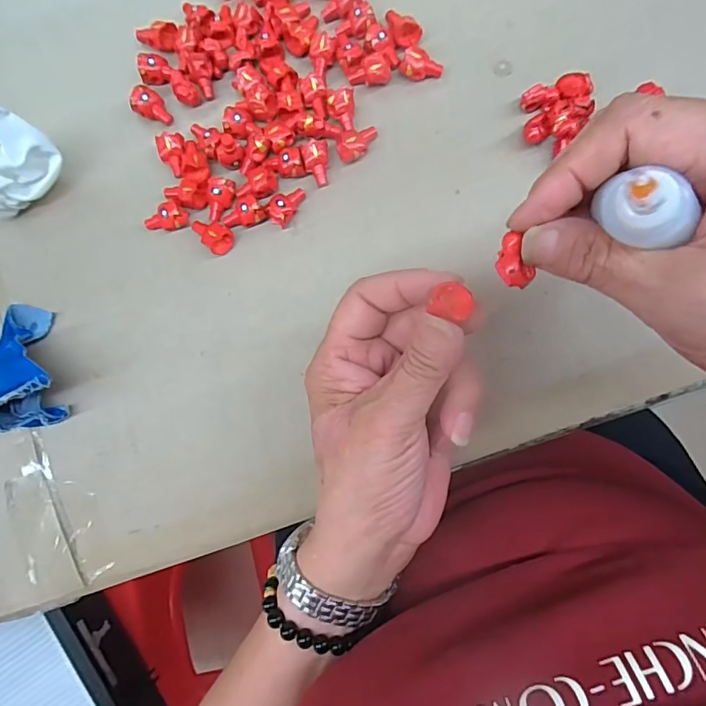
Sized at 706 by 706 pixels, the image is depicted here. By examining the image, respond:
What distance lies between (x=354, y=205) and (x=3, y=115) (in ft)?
0.643

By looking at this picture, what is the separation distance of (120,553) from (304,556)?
14.3cm

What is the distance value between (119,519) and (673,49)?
433 millimetres

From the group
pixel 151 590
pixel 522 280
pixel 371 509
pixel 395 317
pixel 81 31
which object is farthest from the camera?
pixel 151 590

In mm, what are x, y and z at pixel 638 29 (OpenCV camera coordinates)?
(170, -193, 290)

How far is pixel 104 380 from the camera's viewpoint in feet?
0.978

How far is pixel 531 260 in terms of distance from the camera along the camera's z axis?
172mm

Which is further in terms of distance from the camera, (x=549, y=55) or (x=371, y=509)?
(x=549, y=55)

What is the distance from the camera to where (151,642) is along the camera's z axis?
0.550 m

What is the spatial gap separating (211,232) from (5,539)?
0.223m

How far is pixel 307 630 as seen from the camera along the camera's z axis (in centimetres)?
22.3

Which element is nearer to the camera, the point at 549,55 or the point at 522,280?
the point at 522,280

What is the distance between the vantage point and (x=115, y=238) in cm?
30.1

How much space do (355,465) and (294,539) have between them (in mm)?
68

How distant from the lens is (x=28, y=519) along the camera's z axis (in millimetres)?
295

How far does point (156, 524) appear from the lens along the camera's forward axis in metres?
0.294

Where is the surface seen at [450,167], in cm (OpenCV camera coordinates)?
(5.9, -11.1, 29.2)

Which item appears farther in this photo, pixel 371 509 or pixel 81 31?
pixel 81 31

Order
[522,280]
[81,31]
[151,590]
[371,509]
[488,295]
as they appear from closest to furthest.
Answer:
[522,280] → [371,509] → [488,295] → [81,31] → [151,590]

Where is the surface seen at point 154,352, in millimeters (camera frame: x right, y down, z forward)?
(-120, 0, 296)

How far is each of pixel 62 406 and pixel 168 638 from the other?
41.6 centimetres

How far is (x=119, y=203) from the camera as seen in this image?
30.5cm

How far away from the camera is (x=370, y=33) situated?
29.2cm
